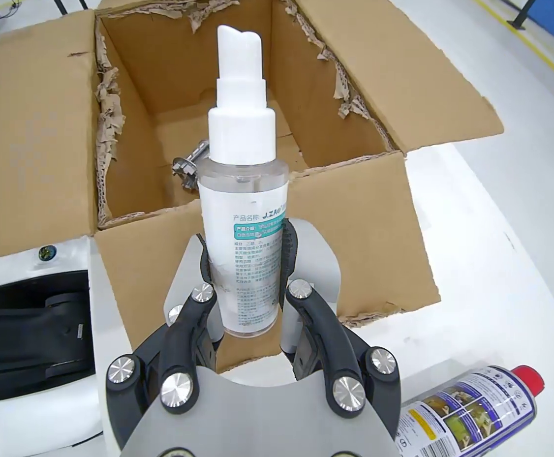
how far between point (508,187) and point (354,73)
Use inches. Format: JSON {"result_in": 59.2}
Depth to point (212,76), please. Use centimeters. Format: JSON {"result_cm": 39.7}
